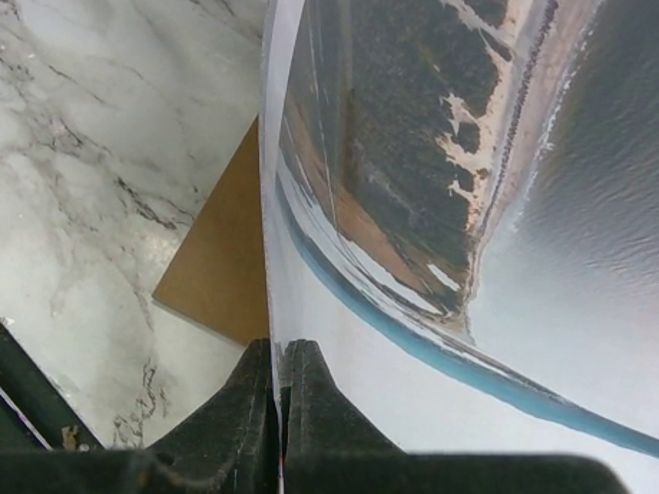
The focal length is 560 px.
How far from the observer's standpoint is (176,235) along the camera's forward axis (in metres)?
0.224

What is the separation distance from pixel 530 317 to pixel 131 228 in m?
0.176

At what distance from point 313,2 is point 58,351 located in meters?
0.191

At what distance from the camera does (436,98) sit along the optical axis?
26.6 cm

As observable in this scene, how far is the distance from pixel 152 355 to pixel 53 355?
0.115 feet

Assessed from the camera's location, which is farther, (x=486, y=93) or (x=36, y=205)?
(x=486, y=93)

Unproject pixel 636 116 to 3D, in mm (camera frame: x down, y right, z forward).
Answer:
(-68, 160, 301)

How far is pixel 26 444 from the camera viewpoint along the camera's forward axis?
0.190 metres

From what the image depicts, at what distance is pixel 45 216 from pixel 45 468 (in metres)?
0.203

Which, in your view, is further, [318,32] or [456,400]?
[318,32]

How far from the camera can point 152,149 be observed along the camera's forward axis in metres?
0.231

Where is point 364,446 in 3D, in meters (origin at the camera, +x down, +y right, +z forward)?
(0.028, 0.005, 0.079)

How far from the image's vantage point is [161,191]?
22.7 centimetres

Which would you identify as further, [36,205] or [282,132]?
[282,132]

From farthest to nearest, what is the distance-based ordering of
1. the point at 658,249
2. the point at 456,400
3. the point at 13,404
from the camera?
1. the point at 658,249
2. the point at 456,400
3. the point at 13,404

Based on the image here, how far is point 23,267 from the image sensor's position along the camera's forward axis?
205 mm

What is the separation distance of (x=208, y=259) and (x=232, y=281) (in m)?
0.013

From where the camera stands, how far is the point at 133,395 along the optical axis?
202 millimetres

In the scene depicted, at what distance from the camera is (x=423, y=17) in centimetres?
27.7

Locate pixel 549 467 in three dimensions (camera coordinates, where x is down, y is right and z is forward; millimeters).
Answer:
(13, 13, 34)

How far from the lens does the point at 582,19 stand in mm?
307

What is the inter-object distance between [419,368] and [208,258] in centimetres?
9.7

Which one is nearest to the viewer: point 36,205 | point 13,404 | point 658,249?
point 13,404
